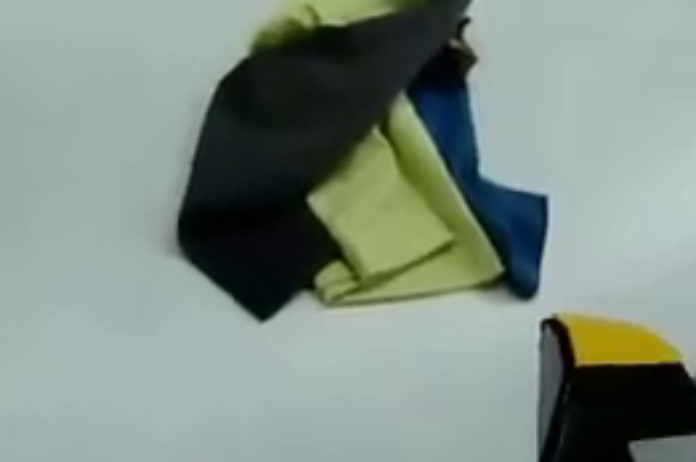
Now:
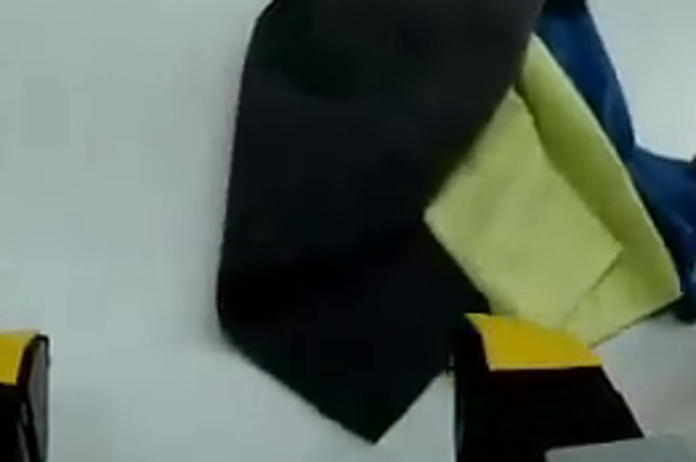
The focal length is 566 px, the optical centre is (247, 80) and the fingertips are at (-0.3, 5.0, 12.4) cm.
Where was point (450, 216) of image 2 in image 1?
[324, 201]
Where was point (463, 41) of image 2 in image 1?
[344, 101]
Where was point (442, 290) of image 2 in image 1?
[314, 241]
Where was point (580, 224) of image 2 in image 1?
[421, 218]
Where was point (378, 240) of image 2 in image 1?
[274, 206]
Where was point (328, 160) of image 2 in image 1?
[249, 160]
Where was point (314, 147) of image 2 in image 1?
[242, 153]
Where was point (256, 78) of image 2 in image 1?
[213, 115]
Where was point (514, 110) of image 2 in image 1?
[378, 146]
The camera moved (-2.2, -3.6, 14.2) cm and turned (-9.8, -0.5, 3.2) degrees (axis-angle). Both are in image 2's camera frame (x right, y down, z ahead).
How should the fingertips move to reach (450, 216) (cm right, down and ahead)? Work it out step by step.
Same point in image 1: (324, 201)
Lens distortion: too large to triangulate
Depth ≈ 18.8 cm
Right of the camera ≈ 7.2 cm
Down from the camera ≈ 4.8 cm
Offset = (right, down, depth) - fingertips = (7.2, 4.8, 18.8) - (-0.3, 5.0, 12.4) = (7.5, -0.2, 6.4) cm
Would the fingertips close on that exact spot? no
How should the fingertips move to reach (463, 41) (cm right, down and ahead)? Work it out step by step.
Same point in image 1: (344, 101)
Lens distortion: too large to triangulate
Depth ≈ 21.4 cm
Right of the camera ≈ 8.6 cm
Down from the camera ≈ -1.6 cm
Offset = (right, down, depth) - fingertips = (8.6, -1.6, 21.4) - (-0.3, 5.0, 12.4) = (8.9, -6.6, 9.0) cm
Would the fingertips close on that exact spot? no
